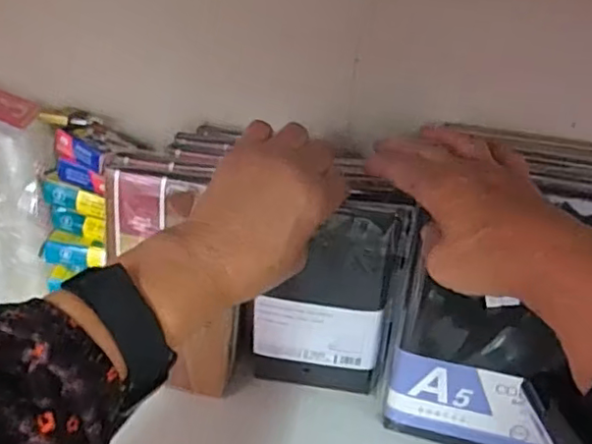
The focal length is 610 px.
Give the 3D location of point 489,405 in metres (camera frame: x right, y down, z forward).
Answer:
(0.142, 0.134, 0.447)

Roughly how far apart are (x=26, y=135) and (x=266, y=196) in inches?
10.64

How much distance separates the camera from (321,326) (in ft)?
1.577

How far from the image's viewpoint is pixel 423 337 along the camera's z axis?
0.471 meters

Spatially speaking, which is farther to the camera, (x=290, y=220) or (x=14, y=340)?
(x=290, y=220)

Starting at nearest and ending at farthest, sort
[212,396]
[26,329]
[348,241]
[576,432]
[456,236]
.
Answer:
[26,329], [576,432], [456,236], [348,241], [212,396]

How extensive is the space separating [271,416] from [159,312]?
0.730ft

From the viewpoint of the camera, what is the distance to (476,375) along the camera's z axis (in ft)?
1.468

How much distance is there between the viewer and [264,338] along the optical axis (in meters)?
0.493

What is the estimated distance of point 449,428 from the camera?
0.461 metres

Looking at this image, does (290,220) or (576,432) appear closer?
(576,432)

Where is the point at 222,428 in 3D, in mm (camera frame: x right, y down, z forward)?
(-57, 159, 470)

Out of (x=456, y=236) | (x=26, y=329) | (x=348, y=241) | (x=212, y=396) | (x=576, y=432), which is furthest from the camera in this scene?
(x=212, y=396)

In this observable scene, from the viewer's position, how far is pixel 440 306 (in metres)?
0.466

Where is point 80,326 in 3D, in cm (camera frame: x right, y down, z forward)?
(-9.8, 4.7, 27.7)

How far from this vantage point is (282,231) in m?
0.337

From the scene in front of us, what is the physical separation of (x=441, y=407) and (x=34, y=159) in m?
0.389

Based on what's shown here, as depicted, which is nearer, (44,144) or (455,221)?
(455,221)

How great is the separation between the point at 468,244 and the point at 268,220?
0.107 metres

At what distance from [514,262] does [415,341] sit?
19.0 centimetres

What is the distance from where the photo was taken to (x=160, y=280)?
0.304 metres

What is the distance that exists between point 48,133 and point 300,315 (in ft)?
0.860

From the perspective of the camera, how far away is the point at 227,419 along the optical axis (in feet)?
1.572
